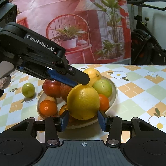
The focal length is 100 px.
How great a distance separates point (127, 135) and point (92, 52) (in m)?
0.960

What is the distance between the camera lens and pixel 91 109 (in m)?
0.149

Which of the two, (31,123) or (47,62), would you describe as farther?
(47,62)

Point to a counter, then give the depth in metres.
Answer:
(136,87), 0.255 metres

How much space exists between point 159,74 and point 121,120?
30.7 centimetres

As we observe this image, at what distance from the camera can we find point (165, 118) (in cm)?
15.1

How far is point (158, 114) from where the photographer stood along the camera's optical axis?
165 mm

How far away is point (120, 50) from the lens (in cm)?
108.6

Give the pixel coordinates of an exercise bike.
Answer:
(157,45)

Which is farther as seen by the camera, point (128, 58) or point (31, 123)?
point (128, 58)

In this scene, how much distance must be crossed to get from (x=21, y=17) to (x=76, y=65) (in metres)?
0.728

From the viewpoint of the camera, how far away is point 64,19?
791mm

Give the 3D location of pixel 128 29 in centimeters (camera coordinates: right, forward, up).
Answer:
(51.2, 98.4, 61.1)

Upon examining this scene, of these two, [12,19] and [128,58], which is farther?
[128,58]

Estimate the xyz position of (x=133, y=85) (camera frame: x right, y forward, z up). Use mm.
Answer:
(142, 267, -5)

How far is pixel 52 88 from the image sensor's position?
0.799ft

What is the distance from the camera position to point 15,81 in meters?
0.462

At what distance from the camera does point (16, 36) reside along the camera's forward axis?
0.266 ft

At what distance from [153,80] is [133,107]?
5.65 inches
